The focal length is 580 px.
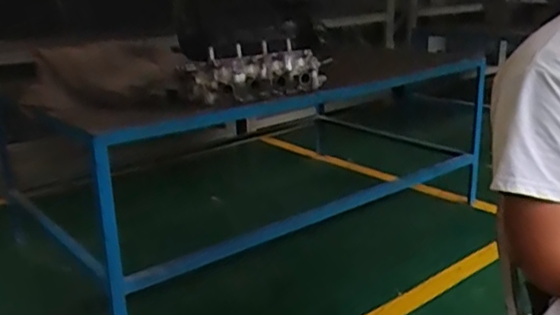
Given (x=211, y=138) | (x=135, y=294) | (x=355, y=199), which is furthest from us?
(x=211, y=138)

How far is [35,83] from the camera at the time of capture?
1.52 meters

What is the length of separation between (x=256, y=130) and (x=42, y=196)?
0.98 metres

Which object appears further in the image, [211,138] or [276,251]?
[211,138]

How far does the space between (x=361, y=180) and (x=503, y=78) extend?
192.8cm

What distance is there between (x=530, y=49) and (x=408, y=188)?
4.837ft

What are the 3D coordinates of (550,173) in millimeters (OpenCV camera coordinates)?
(374, 22, 802)

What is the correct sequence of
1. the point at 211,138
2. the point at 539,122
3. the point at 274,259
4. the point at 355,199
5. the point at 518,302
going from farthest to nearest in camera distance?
the point at 211,138 > the point at 355,199 > the point at 274,259 > the point at 518,302 > the point at 539,122

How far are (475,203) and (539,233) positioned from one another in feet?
5.85

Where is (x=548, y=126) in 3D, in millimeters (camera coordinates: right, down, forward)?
(363, -42, 784)

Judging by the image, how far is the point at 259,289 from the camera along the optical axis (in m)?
1.81

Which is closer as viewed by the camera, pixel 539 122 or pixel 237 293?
pixel 539 122

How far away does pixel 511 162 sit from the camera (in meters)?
0.79

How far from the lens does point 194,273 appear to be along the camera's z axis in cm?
166.6

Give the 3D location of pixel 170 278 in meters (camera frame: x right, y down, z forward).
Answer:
(-0.312, 0.345, 1.649)

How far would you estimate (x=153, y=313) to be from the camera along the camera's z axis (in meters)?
1.68

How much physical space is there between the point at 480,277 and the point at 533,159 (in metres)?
1.32

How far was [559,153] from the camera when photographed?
2.618 ft

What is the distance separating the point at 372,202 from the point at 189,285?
0.82 meters

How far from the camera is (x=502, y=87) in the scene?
2.727 ft

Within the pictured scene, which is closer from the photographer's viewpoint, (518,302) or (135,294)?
(518,302)

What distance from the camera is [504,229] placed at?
0.90 metres

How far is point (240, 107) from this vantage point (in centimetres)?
166.0
